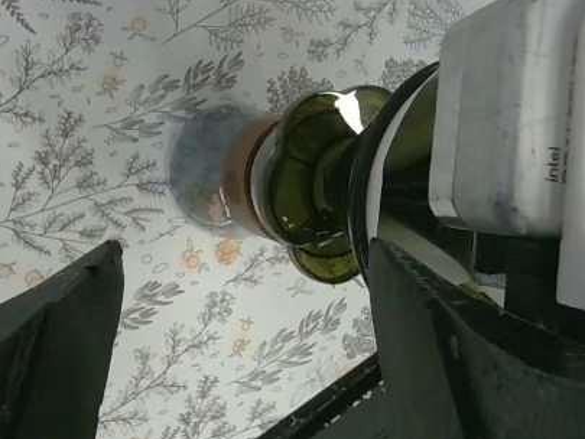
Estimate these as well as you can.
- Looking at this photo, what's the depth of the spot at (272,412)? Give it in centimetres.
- approximately 43.1cm
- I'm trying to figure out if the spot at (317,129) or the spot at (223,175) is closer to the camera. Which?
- the spot at (317,129)
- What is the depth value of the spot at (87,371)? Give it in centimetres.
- approximately 11.7cm
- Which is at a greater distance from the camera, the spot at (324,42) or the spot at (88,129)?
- the spot at (324,42)
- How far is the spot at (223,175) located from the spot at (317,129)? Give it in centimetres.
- approximately 12.7cm
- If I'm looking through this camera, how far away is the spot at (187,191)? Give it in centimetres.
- approximately 37.5cm
